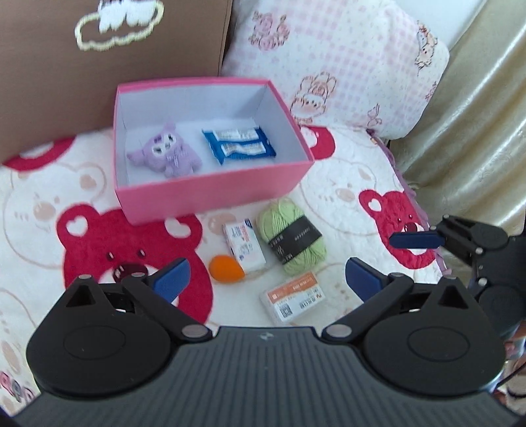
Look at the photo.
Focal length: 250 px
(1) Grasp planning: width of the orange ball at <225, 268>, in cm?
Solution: 4.9cm
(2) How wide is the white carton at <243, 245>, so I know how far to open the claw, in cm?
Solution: 4.4cm
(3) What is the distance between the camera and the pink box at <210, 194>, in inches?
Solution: 13.5in
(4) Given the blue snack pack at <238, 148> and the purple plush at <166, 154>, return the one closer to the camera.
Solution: The purple plush
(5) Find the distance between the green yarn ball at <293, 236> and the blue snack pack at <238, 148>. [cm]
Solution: 19.4cm
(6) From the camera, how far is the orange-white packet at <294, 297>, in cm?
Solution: 33.5cm
